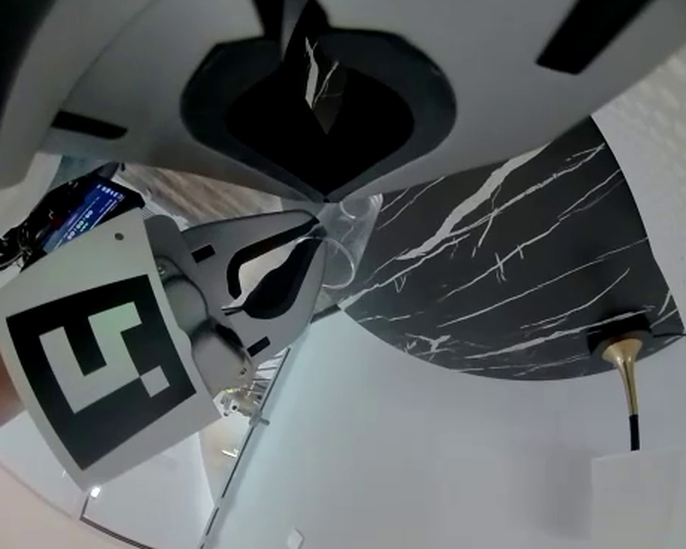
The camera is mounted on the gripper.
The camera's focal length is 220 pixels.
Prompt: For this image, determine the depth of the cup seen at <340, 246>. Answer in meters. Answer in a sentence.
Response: The image puts the cup seen at <340, 246> at a depth of 0.176m.

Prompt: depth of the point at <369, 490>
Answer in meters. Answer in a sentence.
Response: Relative to the camera, the point at <369, 490> sits at a depth of 0.523m.

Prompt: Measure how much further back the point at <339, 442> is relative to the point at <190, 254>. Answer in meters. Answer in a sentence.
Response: Along the optical axis, the point at <339, 442> is offset behind the point at <190, 254> by 0.649m.

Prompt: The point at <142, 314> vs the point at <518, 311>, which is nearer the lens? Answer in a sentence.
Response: Between the point at <518, 311> and the point at <142, 314>, the nearer to the camera turns out to be the point at <142, 314>.

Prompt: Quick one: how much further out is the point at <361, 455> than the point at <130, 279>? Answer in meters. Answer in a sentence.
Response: Relative to the camera, the point at <361, 455> is deeper than the point at <130, 279> by 0.585m.

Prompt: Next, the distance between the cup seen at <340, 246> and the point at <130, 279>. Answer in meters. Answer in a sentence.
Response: A straight line from the cup seen at <340, 246> to the point at <130, 279> would be 0.138m long.

